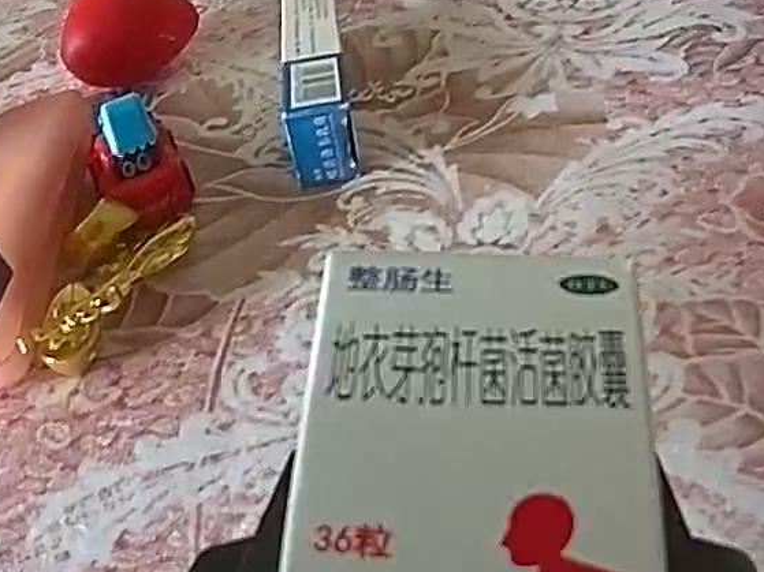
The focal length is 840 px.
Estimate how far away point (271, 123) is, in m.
0.345
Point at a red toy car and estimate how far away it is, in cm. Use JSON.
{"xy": [135, 160], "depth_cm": 28.5}
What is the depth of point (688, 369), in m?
0.231
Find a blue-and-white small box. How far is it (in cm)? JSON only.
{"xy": [316, 92], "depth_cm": 29.9}
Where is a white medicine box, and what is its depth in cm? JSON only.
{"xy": [470, 522], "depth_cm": 8.5}
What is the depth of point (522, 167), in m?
0.306
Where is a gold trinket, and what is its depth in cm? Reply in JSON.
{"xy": [101, 296], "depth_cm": 24.7}
